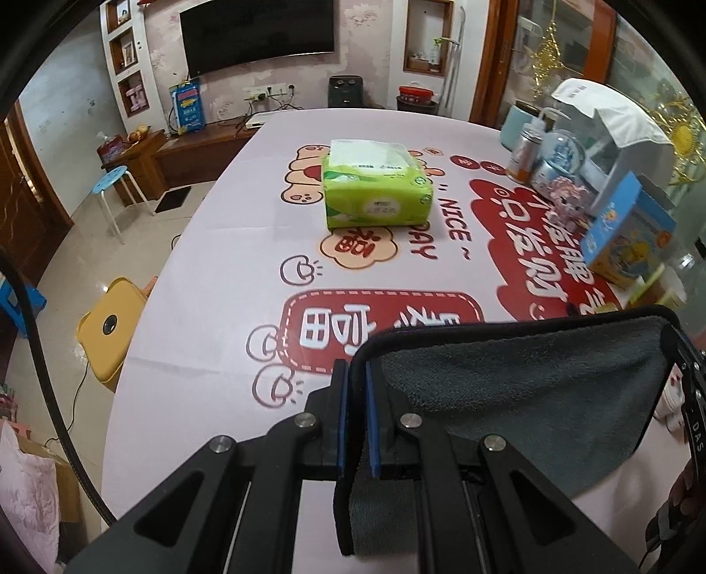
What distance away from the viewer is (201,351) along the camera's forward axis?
0.248 meters

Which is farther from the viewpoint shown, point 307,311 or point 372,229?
point 372,229

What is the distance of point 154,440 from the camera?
190mm

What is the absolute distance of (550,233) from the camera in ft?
1.193

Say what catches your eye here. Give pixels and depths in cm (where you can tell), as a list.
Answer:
- towel [521,389]
- pink table [212,282]: 29.6 cm
- green tissue pack [375,189]: 29.8 cm

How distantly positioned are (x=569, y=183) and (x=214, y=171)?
2.101m

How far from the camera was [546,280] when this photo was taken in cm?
30.6

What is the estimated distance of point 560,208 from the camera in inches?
14.12

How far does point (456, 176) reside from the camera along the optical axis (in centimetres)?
43.6

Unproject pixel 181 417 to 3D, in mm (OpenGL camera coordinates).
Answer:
(-164, -114, -207)

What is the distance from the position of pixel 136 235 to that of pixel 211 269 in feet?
6.070

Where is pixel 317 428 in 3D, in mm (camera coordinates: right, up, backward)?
(-9, -36, -70)

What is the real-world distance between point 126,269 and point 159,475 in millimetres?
1725

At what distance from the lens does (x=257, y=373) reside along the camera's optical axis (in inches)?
9.36

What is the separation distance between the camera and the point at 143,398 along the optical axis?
0.212 meters

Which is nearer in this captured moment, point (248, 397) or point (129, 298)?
point (248, 397)

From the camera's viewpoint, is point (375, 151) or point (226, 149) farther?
point (226, 149)

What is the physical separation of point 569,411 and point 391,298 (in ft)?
0.681
